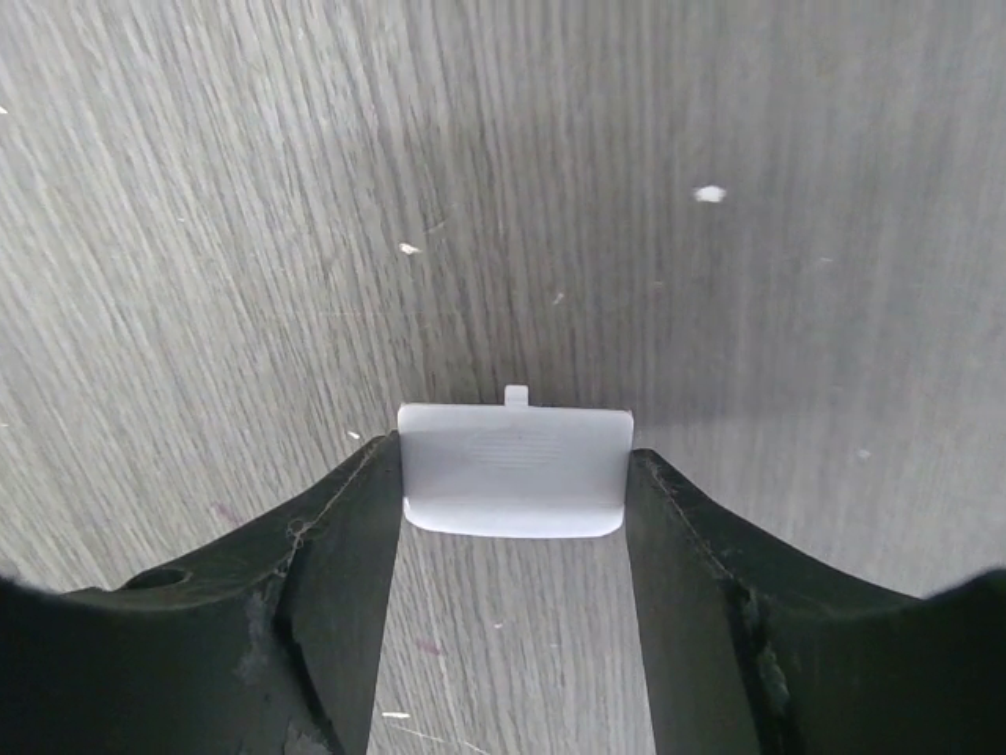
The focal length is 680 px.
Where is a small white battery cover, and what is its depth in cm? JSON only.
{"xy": [516, 469], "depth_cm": 14.7}
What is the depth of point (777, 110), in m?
0.128
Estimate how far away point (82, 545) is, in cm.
17.8
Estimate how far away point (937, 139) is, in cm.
13.2
